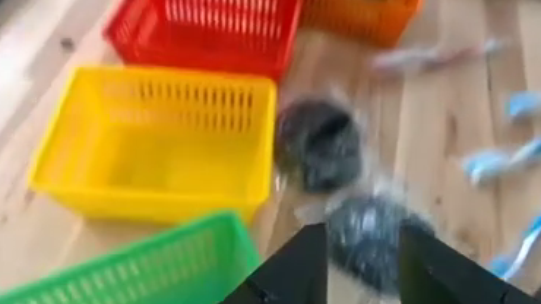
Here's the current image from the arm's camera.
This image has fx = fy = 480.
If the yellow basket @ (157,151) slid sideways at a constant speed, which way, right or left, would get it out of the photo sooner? left
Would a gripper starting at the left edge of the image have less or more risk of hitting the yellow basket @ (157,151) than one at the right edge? more
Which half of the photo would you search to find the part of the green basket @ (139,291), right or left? left
